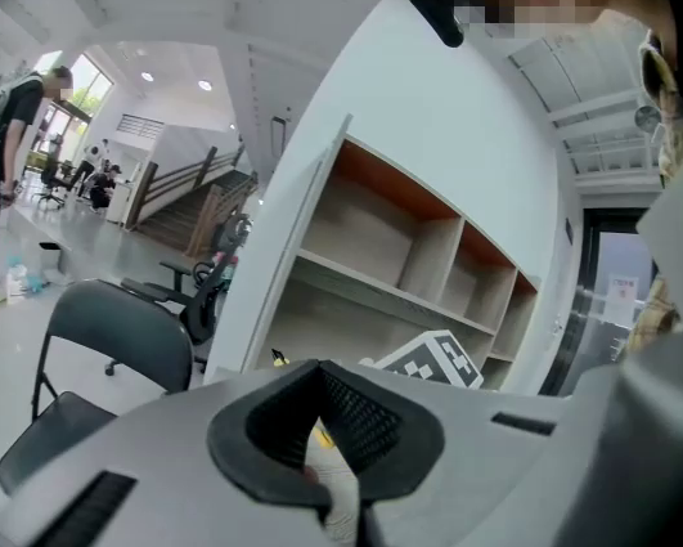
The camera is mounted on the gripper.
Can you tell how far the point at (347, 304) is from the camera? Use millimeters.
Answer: Approximately 474 millimeters
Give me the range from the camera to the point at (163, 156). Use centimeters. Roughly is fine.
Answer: Approximately 240 centimeters
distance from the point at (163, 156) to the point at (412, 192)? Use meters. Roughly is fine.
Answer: Approximately 4.47 meters
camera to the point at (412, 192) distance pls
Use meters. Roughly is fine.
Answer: Approximately 0.39 meters
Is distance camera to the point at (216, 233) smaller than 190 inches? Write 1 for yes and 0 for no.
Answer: 1
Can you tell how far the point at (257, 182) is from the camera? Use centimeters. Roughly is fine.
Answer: Approximately 450 centimeters
